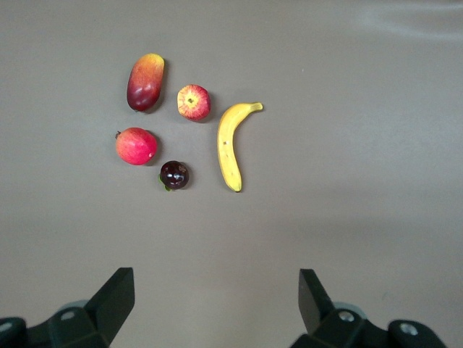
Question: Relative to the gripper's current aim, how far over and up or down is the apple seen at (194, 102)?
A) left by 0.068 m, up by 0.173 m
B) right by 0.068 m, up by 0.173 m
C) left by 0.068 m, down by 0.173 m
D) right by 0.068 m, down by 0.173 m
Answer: A)

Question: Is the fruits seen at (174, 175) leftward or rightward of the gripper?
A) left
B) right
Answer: A)

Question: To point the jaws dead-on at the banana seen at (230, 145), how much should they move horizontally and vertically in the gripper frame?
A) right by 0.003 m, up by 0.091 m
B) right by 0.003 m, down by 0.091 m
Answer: A)

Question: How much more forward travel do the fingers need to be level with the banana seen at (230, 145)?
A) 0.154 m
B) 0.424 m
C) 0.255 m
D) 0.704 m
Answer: B)

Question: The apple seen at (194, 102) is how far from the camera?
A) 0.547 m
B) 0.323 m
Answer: A)

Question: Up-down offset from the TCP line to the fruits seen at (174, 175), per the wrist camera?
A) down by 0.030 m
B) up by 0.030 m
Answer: B)

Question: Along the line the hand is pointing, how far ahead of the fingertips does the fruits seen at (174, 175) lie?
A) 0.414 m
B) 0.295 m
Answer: A)

